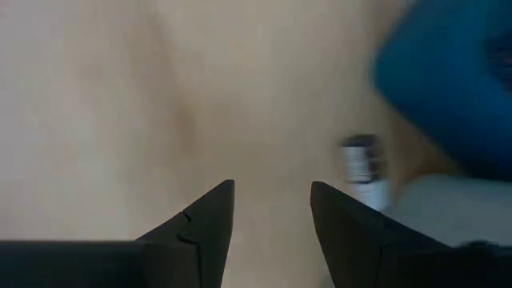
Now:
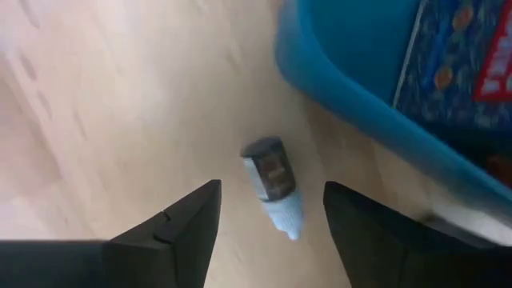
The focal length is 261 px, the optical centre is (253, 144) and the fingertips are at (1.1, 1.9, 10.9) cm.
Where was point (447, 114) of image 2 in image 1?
out of view
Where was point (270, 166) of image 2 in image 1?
[372, 154]
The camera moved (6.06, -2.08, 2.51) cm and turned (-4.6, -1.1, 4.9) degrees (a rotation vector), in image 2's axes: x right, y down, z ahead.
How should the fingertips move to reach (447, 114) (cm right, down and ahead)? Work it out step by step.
In image 1: out of view, so can't triangulate
Depth: about 9.5 cm
Right of the camera = (x - centre x) * depth / focal length = (447 - 253) * 9.5 / 261 = 7.1 cm
Down from the camera = (y - centre y) * depth / focal length = (114 - 144) * 9.5 / 261 = -1.1 cm
From the fingertips = (right, down, depth) - fingertips = (7.1, -1.1, 9.5) - (1.1, 1.9, 10.9) = (6.0, -3.0, -1.4) cm
Between the fingers? no
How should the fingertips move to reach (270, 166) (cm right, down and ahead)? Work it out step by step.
In image 1: (372, 154)
Lens distortion: small
With the camera's turn undone = (372, 154) rotated by (4.6, 1.1, -4.9) degrees = (378, 123)
Disparity in x = 378 - 270 = 108 px
Pixels from centre = 378 - 253 = 125 px
Depth = (focal length * move right - pixels from centre * move ahead) / disparity = (261 * 6.06 - 125 * 2.51) / 108 = (1581.66 - 313.75) / 108 = 1267.91 / 108 = 11.7 cm
Right of the camera = (x - centre x) * depth / focal length = (270 - 253) * 11.7 / 261 = 0.8 cm
Down from the camera = (y - centre y) * depth / focal length = (166 - 144) * 11.7 / 261 = 1.0 cm
From the fingertips = (right, down, depth) - fingertips = (0.8, 1.0, 11.7) - (1.1, 1.9, 10.9) = (-0.3, -0.9, 0.8) cm
Between the fingers? maybe
